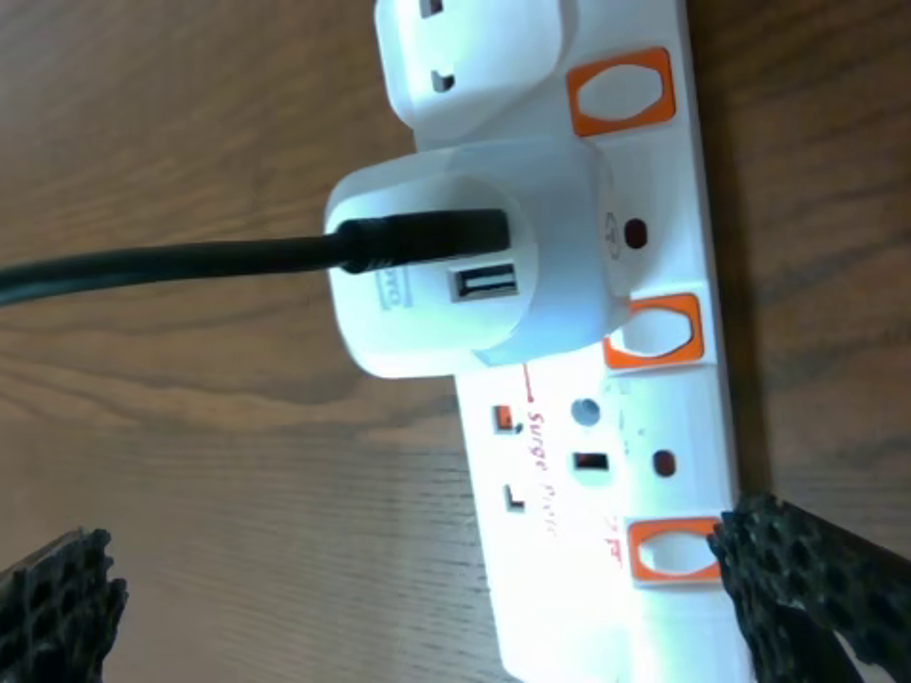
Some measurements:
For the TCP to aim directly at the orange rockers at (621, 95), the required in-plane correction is 50mm right and 64mm up.
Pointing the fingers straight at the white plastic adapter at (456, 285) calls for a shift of 13mm right and 28mm up.
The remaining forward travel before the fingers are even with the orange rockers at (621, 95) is 74mm.
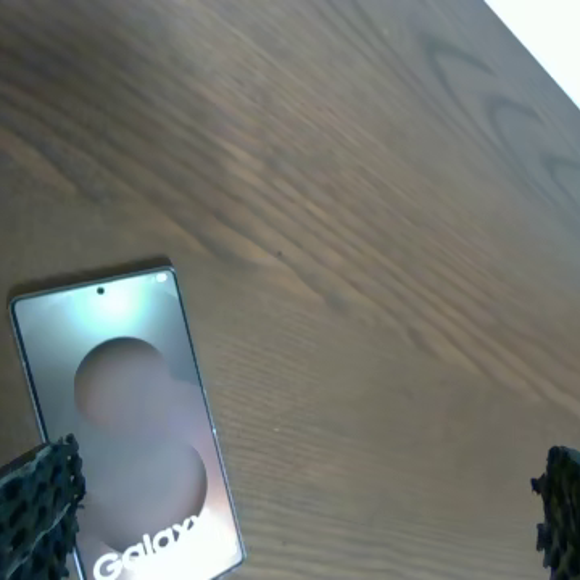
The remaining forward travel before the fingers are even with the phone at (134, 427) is 124mm.
